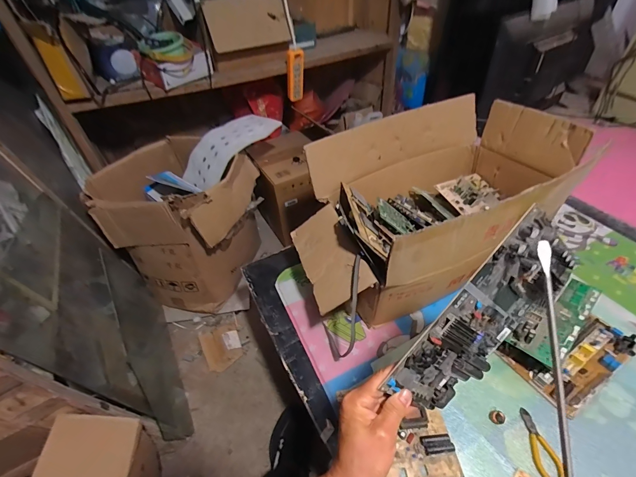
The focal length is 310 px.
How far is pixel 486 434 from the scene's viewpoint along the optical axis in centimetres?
53.3

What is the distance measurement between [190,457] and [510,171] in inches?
43.86

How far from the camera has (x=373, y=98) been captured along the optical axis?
62.76 inches

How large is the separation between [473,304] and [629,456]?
0.459m

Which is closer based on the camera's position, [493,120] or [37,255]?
[37,255]

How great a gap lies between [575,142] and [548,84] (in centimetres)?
96.0

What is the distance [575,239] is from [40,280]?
1.259m

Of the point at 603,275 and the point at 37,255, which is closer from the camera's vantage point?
the point at 37,255

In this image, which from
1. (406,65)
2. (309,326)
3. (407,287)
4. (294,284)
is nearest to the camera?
(407,287)

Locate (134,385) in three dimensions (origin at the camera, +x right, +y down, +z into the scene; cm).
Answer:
(-42.4, 34.0, 70.9)

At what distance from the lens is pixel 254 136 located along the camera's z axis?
40.22 inches

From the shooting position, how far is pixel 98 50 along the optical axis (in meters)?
0.970

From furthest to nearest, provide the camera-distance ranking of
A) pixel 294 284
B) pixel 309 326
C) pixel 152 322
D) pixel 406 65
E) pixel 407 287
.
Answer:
pixel 406 65 > pixel 152 322 > pixel 294 284 > pixel 309 326 > pixel 407 287

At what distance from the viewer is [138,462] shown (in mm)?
553

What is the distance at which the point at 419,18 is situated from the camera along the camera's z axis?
1.248 metres

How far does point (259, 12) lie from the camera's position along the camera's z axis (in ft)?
3.443

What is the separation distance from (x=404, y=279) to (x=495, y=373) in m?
0.285

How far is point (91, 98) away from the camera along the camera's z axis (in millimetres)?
986

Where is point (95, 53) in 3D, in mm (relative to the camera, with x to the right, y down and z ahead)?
(-700, -583, 968)

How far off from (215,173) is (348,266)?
0.606 meters

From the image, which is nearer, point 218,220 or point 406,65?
point 218,220

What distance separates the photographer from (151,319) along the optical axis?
3.292 feet

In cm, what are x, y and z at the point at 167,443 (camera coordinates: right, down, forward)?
(-36.8, 50.2, 75.3)
